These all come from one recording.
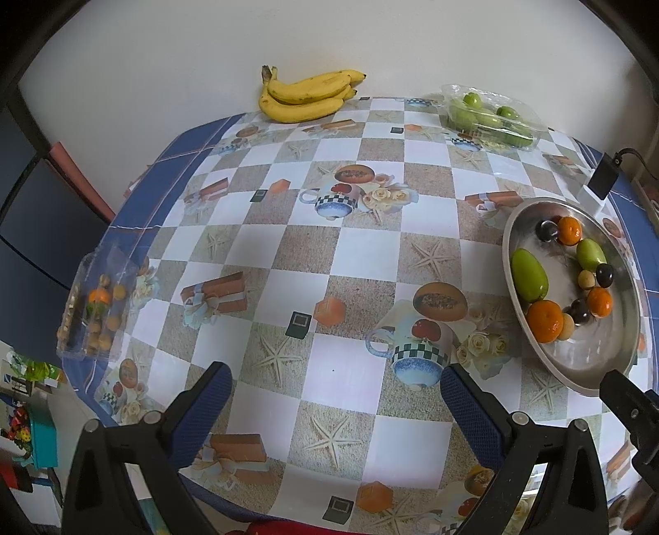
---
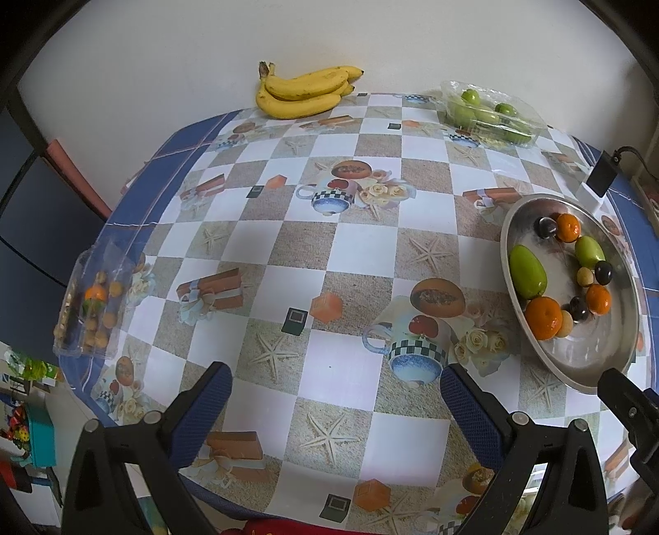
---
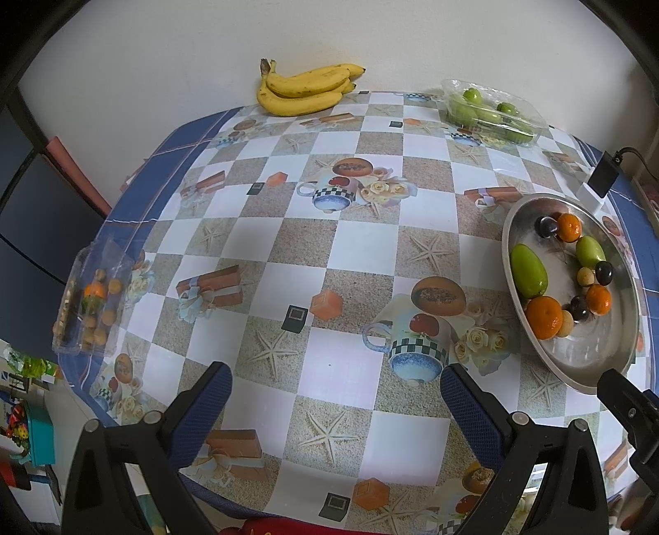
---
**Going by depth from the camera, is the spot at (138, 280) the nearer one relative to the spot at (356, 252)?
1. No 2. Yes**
1

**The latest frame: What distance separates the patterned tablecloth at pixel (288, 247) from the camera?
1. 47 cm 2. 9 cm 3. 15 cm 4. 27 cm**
4

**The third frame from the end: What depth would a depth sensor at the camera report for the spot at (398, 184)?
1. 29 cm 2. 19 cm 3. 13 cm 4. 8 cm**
1

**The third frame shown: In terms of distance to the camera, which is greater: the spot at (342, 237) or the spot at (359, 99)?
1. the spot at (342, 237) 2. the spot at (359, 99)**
2

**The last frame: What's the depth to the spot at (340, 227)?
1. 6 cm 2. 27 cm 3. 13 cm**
2

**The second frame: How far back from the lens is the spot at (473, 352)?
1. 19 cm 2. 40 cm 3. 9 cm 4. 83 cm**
1

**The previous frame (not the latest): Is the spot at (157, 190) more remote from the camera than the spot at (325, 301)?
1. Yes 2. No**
1

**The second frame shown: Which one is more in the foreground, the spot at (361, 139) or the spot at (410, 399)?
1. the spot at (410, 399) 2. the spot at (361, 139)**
1

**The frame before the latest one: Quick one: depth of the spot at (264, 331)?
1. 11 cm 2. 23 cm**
2

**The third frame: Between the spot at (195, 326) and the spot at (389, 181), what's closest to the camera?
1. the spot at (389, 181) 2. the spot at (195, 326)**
2

